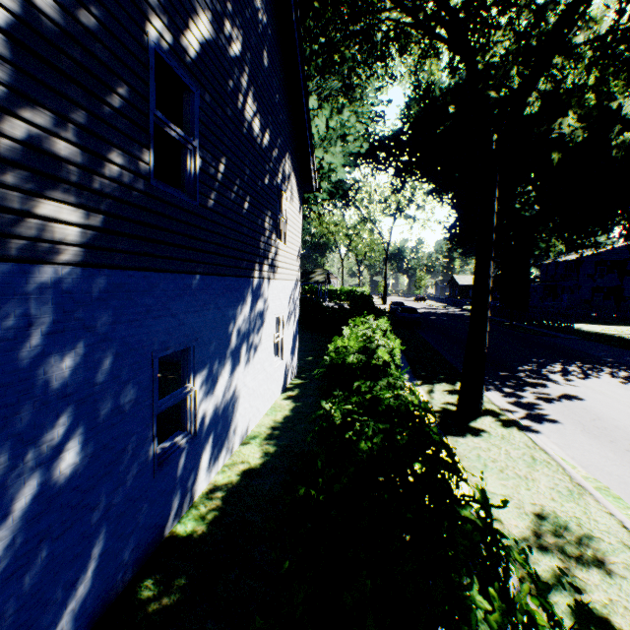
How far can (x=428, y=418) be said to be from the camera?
3.78 meters

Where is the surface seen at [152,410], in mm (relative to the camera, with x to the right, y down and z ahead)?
(-1966, 1158, 3801)

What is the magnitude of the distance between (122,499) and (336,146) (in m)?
13.3

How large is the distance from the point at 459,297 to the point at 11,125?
77.1m

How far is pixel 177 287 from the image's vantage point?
418 centimetres

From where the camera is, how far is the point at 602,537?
4344mm

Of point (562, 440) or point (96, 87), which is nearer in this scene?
point (96, 87)

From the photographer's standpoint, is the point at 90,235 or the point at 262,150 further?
the point at 262,150

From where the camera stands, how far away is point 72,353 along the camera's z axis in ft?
8.93

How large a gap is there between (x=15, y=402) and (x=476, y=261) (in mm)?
8786

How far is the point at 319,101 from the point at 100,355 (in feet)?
53.5

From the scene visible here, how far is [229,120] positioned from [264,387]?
19.2 ft

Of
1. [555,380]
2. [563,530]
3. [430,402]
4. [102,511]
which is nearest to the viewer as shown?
[102,511]

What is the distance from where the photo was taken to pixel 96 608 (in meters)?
3.13

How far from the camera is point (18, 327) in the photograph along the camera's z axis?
2.29 meters

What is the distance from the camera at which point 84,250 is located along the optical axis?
9.12 feet

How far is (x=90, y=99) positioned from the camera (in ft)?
9.05

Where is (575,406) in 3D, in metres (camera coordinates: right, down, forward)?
(8.01, 2.80, 9.69)

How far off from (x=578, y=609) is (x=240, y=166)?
261 inches

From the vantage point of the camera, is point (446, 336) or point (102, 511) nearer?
point (102, 511)

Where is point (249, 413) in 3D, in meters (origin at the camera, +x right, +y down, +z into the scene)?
(-1.48, 2.24, 7.12)

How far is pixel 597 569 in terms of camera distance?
3.84 metres

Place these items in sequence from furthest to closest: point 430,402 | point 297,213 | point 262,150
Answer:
point 297,213, point 430,402, point 262,150
